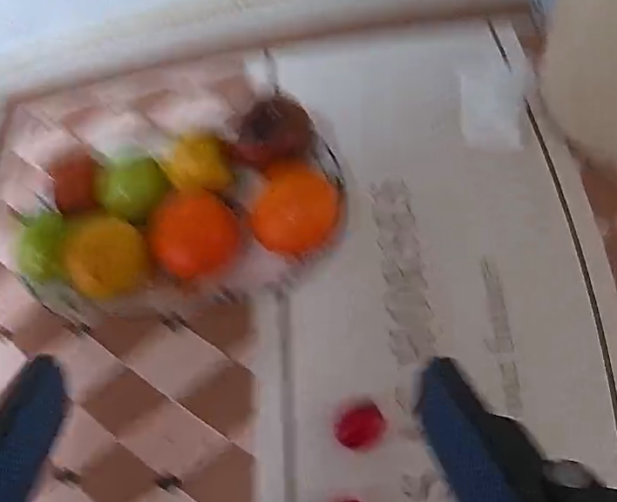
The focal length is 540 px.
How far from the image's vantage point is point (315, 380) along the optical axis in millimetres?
359

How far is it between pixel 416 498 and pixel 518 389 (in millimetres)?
98

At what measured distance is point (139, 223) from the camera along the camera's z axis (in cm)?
40.8

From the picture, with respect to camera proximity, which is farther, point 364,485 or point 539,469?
point 364,485

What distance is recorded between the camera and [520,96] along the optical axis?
0.427m

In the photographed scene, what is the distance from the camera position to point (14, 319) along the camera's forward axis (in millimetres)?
414

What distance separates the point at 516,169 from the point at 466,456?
1.180 feet

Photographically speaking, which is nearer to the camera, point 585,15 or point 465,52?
point 585,15

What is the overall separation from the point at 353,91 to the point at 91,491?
1.305 feet

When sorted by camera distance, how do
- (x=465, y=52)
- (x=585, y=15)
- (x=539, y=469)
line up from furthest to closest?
(x=465, y=52), (x=585, y=15), (x=539, y=469)

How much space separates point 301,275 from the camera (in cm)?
39.6

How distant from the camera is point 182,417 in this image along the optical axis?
0.358 meters

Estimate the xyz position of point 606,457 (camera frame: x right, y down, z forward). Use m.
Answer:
(0.202, 0.138, 0.302)

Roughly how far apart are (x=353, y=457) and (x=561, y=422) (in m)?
0.141

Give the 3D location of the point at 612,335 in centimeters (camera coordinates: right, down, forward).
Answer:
(21.8, 6.2, 33.8)

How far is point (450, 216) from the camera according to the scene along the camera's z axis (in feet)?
1.313

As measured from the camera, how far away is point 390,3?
19.92 inches

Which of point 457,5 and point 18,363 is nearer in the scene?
point 18,363

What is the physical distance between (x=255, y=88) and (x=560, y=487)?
46.7 centimetres

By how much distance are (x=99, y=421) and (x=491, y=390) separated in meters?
0.278

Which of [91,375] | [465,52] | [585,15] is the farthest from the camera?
[465,52]

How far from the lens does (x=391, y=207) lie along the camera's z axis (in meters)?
0.411

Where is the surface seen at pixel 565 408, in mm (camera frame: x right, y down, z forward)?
(174, 106, 322)
